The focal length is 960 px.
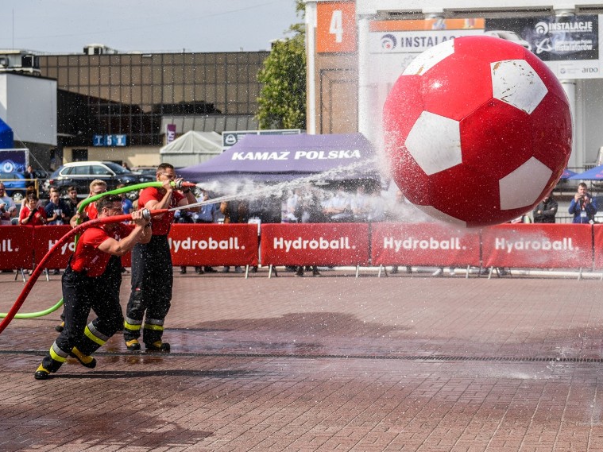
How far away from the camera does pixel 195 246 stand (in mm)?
18006

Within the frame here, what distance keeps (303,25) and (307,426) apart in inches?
1837

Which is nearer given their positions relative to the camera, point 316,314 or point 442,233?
point 316,314

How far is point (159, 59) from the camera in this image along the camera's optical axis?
7393 centimetres

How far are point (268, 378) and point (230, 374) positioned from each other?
40 cm

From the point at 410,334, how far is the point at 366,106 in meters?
2.45

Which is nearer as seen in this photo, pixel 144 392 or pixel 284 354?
pixel 144 392

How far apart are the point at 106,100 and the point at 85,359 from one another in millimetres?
67778

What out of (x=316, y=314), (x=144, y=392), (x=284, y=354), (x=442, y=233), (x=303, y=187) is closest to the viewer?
(x=144, y=392)

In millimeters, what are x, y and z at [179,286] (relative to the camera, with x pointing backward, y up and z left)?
(-16116, -1013, 2038)

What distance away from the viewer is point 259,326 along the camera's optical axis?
10826 mm

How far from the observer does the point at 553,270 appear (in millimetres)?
17625

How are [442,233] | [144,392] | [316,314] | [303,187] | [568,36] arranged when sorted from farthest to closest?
[568,36]
[303,187]
[442,233]
[316,314]
[144,392]

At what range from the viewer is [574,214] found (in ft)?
60.2

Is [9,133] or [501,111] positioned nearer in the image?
[501,111]

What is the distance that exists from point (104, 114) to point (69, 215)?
54.7 meters

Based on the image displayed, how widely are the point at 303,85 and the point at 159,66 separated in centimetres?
2632

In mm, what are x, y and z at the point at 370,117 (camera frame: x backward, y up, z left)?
(-8939, 1007, -644)

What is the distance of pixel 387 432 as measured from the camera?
19.1 feet

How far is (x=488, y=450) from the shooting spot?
5357 mm

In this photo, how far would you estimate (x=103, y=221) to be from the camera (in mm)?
7278

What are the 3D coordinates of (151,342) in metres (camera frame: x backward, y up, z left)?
(-9.02, -1.10, 1.41)

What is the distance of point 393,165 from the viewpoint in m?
6.31
